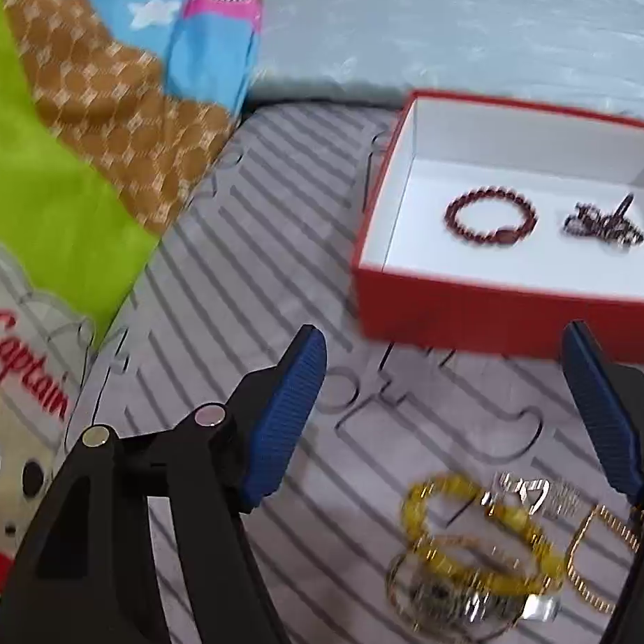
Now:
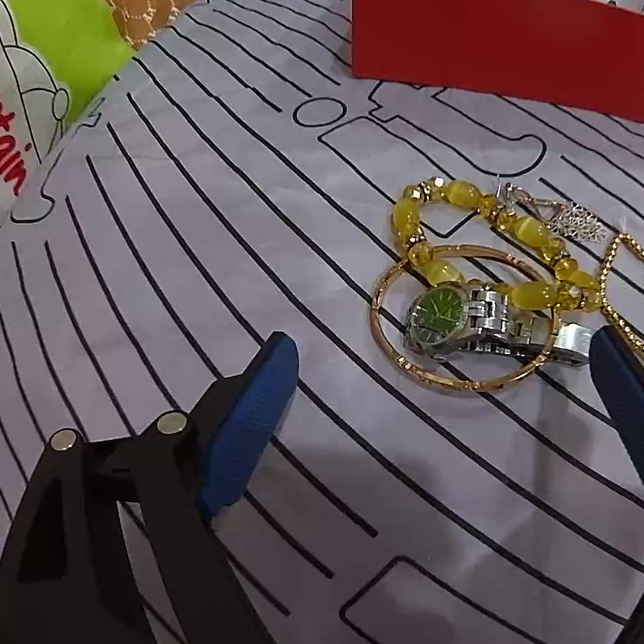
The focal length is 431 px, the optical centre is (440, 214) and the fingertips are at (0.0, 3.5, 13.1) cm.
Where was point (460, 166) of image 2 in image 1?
[462, 455]
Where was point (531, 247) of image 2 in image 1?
[516, 531]
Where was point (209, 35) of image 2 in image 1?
[218, 258]
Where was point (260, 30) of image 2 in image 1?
[269, 255]
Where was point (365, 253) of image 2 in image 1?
[382, 540]
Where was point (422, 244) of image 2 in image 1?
[425, 542]
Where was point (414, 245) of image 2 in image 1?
[420, 540]
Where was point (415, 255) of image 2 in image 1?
[421, 548]
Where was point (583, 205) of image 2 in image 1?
[568, 481]
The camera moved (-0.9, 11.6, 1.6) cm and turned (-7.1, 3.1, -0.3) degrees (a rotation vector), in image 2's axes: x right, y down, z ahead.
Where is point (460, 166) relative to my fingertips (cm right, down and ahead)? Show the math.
Same point in image 1: (462, 455)
Lens distortion: too large to triangulate
Depth by eye ~ 18.7 cm
Right of the camera = (x - centre x) * depth / focal length = (460 - 440) * 18.7 / 431 = 0.9 cm
Down from the camera = (y - centre y) * depth / focal length = (166 - 214) * 18.7 / 431 = -2.1 cm
Offset = (right, down, depth) - fingertips = (0.9, -2.1, 18.7) - (0.0, 3.5, 13.1) = (0.9, -5.6, 5.6) cm
Between the fingers? no
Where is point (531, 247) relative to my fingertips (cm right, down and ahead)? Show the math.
Same point in image 1: (516, 531)
Lens distortion: too large to triangulate
Depth by eye ~ 16.5 cm
Right of the camera = (x - centre x) * depth / focal length = (531 - 440) * 16.5 / 431 = 3.5 cm
Down from the camera = (y - centre y) * depth / focal length = (247 - 214) * 16.5 / 431 = 1.3 cm
Offset = (right, down, depth) - fingertips = (3.5, 1.3, 16.5) - (0.0, 3.5, 13.1) = (3.5, -2.2, 3.4) cm
Between the fingers? no
